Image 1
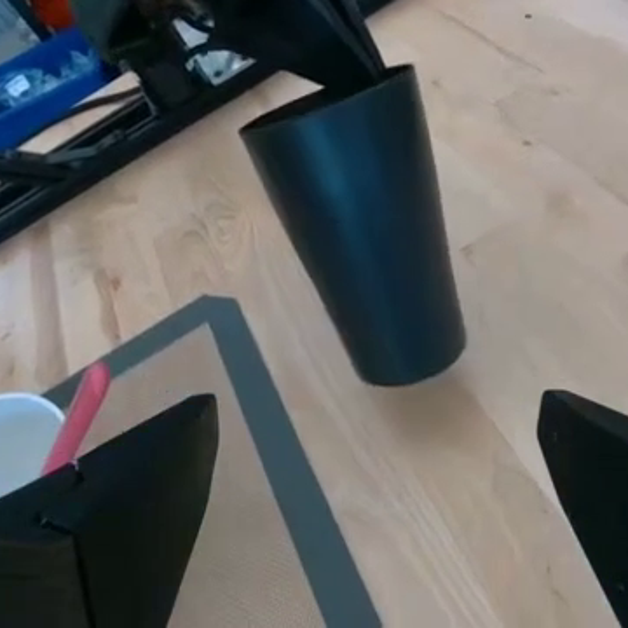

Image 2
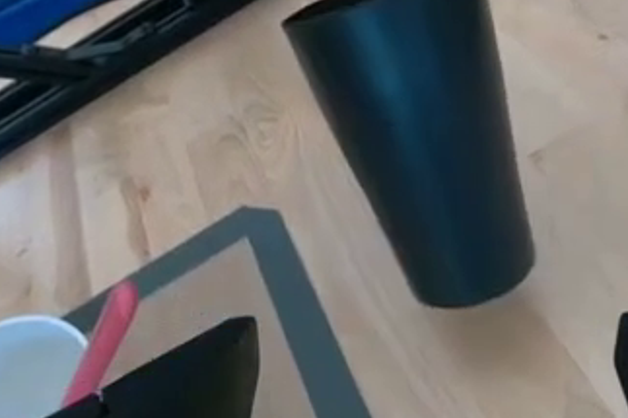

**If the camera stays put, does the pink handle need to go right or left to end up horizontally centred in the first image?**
right

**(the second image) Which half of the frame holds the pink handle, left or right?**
left

